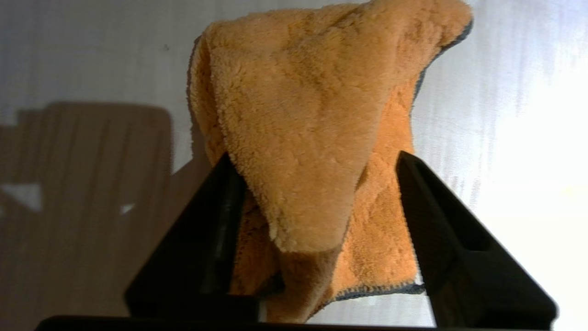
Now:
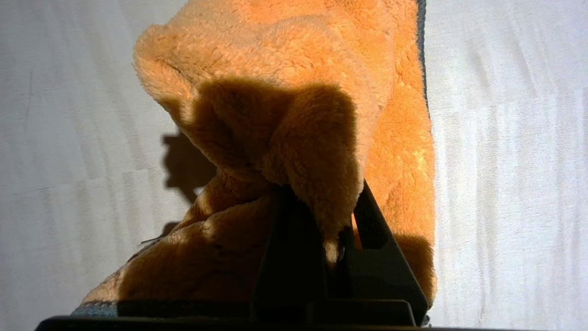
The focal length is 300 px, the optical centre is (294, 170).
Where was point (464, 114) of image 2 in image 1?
out of view
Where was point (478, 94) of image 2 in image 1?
out of view
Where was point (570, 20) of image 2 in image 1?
out of view
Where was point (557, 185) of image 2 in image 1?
out of view
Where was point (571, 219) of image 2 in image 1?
out of view
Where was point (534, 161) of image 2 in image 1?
out of view
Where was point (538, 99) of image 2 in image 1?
out of view
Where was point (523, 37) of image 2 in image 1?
out of view
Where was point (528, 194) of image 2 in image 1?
out of view
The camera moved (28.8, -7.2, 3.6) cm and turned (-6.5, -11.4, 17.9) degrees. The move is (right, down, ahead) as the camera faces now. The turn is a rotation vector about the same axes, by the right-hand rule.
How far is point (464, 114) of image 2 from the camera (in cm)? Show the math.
Match in image 1: out of view, so can't triangulate
Depth by eye: about 14.8 cm
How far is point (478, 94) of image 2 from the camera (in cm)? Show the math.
Match in image 1: out of view, so can't triangulate
Depth by eye: about 14.8 cm
